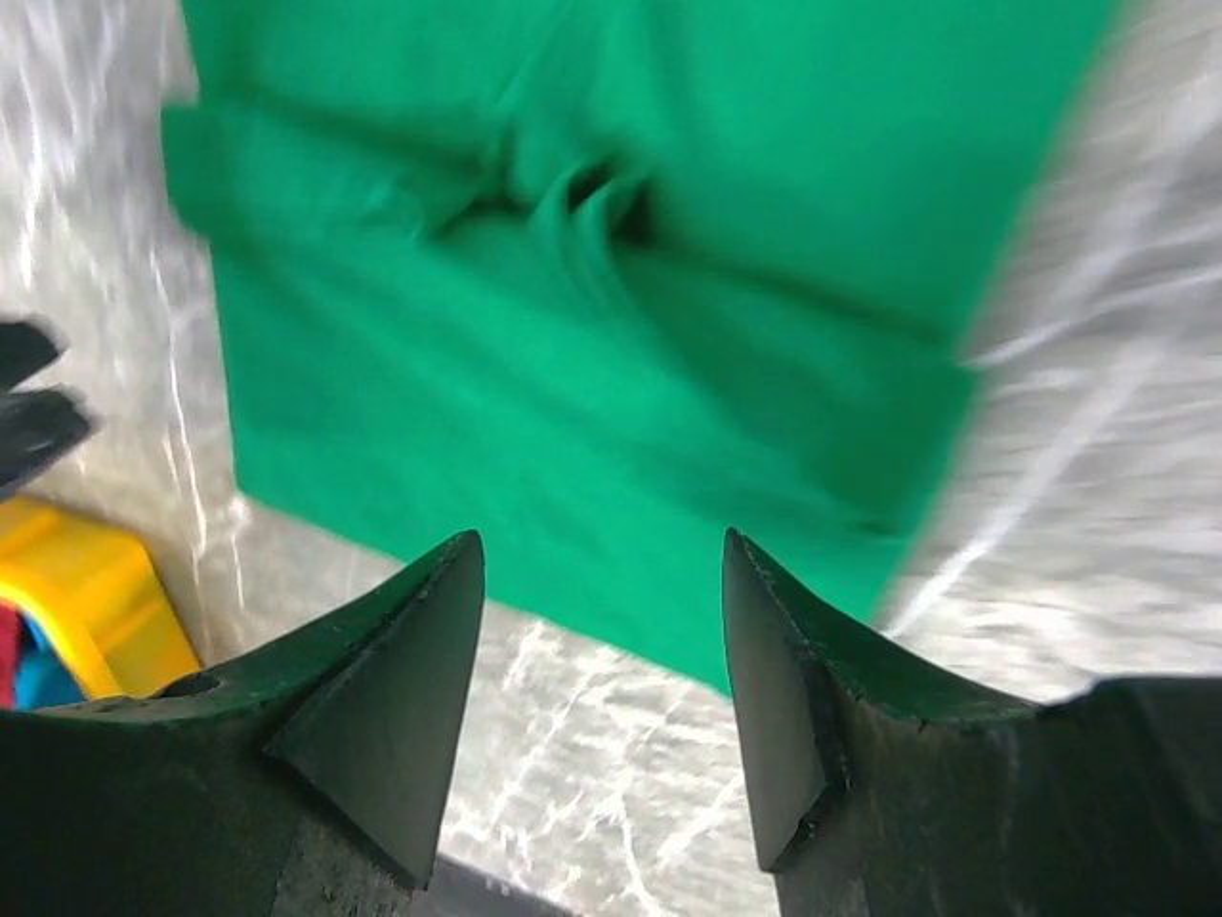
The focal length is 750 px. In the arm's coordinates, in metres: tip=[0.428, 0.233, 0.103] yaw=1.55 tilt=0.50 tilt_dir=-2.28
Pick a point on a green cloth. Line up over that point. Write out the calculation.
Green cloth: at (596, 285)
Where the gripper would land: (724, 374)
Error right in the image ≈ -0.026 m
Error up in the image ≈ 0.032 m
Image right, in the arm's axes = (cos(yaw), sin(yaw)) = (cos(1.55), sin(1.55)) = (0.021, 1.000)
Image up, in the arm's axes = (-sin(yaw), cos(yaw)) = (-1.000, 0.021)
Move = error right · image right + error up · image up = -0.026 · (0.021, 1.000) + 0.032 · (-1.000, 0.021) = (-0.033, -0.025) m
New position = tip + move = (0.428, 0.233) + (-0.033, -0.025) = (0.395, 0.208) m
Distance to move = √((-0.033)² + (-0.025)²) = 0.041 m
Lined up before the move (within 0.02 m)? 0.041 ≥ 0.02, so no
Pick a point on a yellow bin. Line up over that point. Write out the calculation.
Yellow bin: at (79, 574)
Where the gripper would land: (724, 374)
Error right in the image ≈ -0.317 m
Error up in the image ≈ -0.154 m
Image right, in the arm's axes = (cos(yaw), sin(yaw)) = (cos(1.55), sin(1.55)) = (0.021, 1.000)
Image up, in the arm's axes = (-sin(yaw), cos(yaw)) = (-1.000, 0.021)
Move = error right · image right + error up · image up = -0.317 · (0.021, 1.000) + (-0.154) · (-1.000, 0.021) = (0.147, -0.320) m
New position = tip + move = (0.428, 0.233) + (0.147, -0.320) = (0.575, -0.087) m
Distance to move = √(0.147² + (-0.320)²) = 0.352 m
Lined up before the move (within 0.02 m)? 0.352 ≥ 0.02, so no
